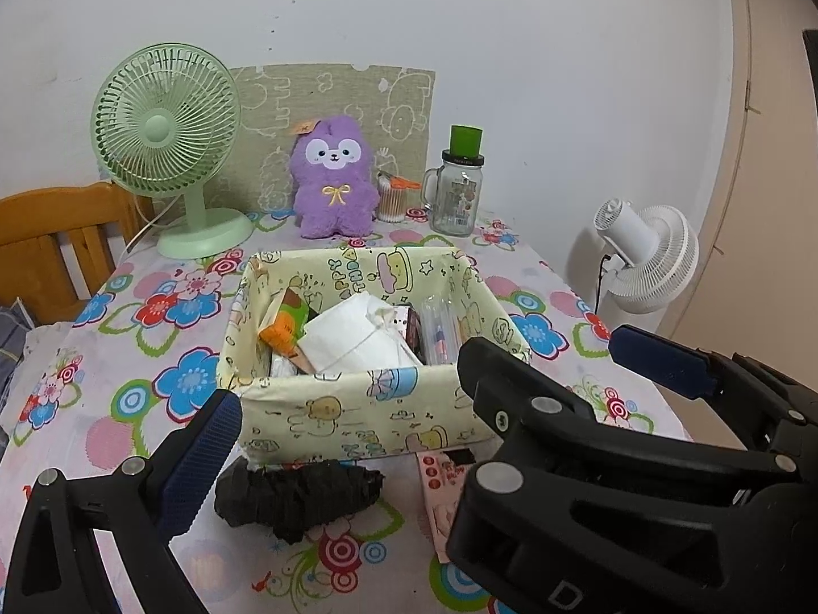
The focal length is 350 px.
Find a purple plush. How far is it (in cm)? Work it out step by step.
Location: (336, 198)
Opposite edges: (295, 182), (370, 174)
Size in pixels = sqrt((370 - 295)**2 + (182 - 174)**2) = 75 px
Actual size ~ 12.4 cm
Depth = focal length * actual size / size in pixels = 350 * 12.4 / 75 = 57.9 cm
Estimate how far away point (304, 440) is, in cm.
21.0
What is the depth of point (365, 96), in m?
0.566
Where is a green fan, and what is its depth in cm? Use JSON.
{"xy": [166, 113], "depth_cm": 32.6}
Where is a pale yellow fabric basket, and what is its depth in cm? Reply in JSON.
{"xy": [390, 411], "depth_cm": 20.5}
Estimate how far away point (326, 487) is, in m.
0.192
